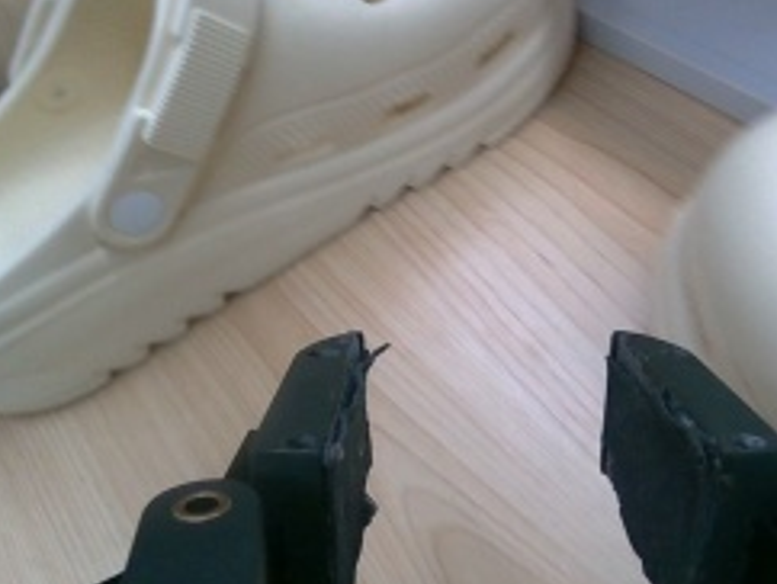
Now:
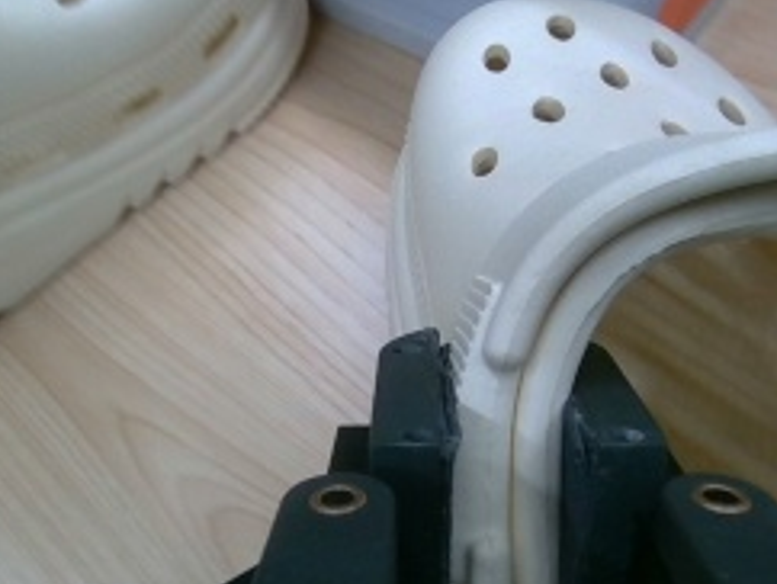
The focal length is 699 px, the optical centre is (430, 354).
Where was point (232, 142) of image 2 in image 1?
[480, 155]
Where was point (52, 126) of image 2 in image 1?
[330, 119]
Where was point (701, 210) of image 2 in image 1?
out of view
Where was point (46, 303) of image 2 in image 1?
[279, 289]
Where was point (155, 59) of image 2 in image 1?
[435, 64]
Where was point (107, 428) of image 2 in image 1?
hidden
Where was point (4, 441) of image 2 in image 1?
[228, 419]
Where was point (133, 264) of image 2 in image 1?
[369, 263]
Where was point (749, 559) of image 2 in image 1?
on the gripper
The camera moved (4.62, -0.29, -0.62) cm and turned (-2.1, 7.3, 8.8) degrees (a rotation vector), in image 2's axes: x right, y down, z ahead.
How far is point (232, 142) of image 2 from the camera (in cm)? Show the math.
Same point in image 1: (480, 155)
Lens distortion: small
Corrected for the turn = (480, 155) rotated by (2.1, -7.3, -8.8) degrees = (358, 128)
Disparity in x = 358 - 232 = 126 px
Pixels from centre = 358 - 430 = -72 px
Depth = (focal length · move right - pixels from centre · move ahead) / disparity = (699 · 4.62 - (-72) · (-0.62)) / 126 = (3229.38 - 44.64) / 126 = 3184.74 / 126 = 25.3 cm
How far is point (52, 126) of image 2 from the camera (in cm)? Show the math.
Same point in image 1: (330, 119)
Lens distortion: small
Corrected for the turn = (330, 119) rotated by (2.1, -7.3, -8.8) degrees = (196, 108)
Disparity in x = 196 - 52 = 144 px
Pixels from centre = 196 - 430 = -234 px
Depth = (focal length · move right - pixels from centre · move ahead) / disparity = (699 · 4.62 - (-234) · (-0.62)) / 144 = (3229.38 - 145.08) / 144 = 3084.3 / 144 = 21.4 cm
